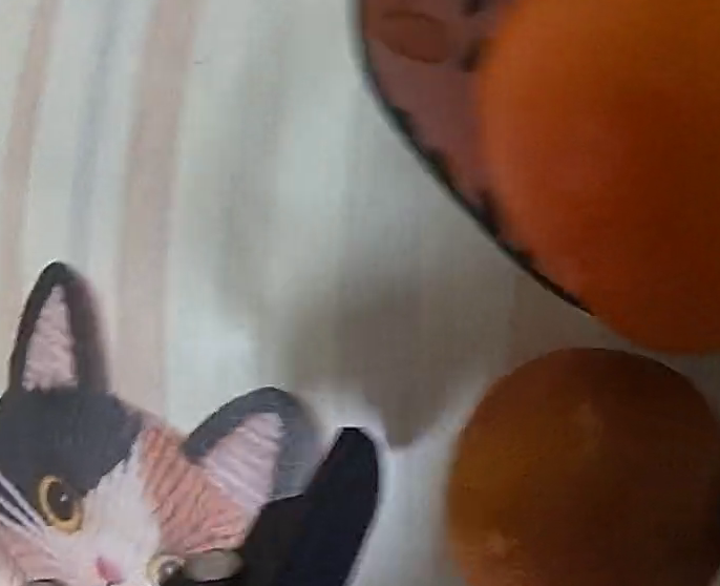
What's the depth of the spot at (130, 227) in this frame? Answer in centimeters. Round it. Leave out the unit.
15
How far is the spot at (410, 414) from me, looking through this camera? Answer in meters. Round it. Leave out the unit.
0.14
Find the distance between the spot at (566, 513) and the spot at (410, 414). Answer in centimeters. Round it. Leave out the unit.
6
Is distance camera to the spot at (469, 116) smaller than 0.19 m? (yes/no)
Yes
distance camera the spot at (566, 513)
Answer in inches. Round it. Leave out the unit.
3
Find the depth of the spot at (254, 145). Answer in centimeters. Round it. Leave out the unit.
15
